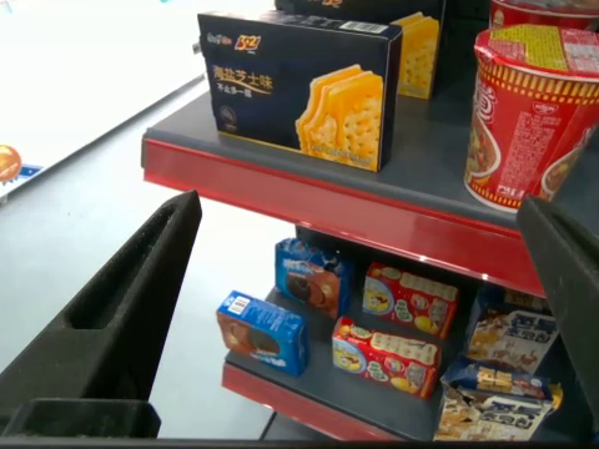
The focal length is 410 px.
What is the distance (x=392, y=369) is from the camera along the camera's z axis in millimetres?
531

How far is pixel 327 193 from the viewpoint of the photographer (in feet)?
0.979

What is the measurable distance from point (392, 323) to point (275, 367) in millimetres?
191

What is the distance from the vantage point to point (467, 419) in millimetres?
445

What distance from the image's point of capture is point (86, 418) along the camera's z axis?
65mm

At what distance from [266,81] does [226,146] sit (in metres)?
0.061

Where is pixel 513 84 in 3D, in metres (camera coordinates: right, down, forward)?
(0.114, -0.075, 0.209)

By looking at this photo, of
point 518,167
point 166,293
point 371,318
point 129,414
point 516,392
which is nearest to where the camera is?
point 129,414

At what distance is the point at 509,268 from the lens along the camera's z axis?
0.867 feet

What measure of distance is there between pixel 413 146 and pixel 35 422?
300mm

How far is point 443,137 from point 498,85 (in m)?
0.111

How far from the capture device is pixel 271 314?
56.1 cm

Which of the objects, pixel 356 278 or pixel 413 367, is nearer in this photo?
pixel 413 367

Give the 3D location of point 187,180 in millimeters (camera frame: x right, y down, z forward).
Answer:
(-92, -37, 350)

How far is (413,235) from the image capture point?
0.285 m

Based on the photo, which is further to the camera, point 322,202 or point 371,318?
point 371,318

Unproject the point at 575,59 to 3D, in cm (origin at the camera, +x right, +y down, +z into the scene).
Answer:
(14.6, -8.8, 20.5)

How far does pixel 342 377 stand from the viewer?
566 millimetres

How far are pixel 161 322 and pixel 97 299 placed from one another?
0.018 metres

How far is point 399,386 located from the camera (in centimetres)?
54.1

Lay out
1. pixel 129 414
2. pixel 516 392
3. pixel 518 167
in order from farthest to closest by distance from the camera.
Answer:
pixel 516 392
pixel 518 167
pixel 129 414

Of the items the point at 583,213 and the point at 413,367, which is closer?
the point at 583,213

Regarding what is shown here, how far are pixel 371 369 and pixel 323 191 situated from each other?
0.343 metres
